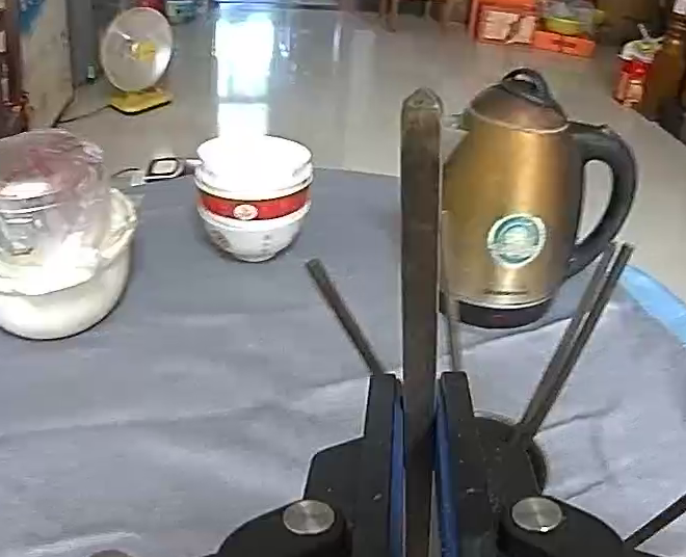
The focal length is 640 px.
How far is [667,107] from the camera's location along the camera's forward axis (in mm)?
2918

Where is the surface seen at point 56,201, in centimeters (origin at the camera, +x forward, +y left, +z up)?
(48.7, 23.7, 5.9)

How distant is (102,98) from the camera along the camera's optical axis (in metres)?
2.686

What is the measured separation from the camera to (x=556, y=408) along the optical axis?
0.522m

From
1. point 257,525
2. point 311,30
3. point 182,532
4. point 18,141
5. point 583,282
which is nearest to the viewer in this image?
point 257,525

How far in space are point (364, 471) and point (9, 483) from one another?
0.429m

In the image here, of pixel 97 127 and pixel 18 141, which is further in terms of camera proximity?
pixel 97 127

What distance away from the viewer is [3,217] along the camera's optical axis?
0.469 m

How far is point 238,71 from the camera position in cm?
311.5

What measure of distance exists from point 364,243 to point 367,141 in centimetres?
185.6

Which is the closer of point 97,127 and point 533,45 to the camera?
point 97,127

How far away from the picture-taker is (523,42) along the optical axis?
13.240 feet

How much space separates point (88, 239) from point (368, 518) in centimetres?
48.4

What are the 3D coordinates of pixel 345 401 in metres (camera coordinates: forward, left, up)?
(0.521, -0.001, -0.102)

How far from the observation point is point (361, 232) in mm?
742

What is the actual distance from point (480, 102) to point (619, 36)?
4419 millimetres

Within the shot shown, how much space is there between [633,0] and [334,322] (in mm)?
4537

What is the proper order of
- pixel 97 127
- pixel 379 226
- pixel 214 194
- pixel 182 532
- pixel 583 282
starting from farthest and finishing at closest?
pixel 97 127 > pixel 379 226 > pixel 583 282 > pixel 214 194 > pixel 182 532

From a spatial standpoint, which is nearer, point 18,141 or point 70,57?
point 18,141

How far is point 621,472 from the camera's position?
0.464 m

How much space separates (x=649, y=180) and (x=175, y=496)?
7.993ft

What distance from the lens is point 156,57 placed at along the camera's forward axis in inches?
99.06

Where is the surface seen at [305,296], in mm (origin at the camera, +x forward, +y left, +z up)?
(633, 38, -18)
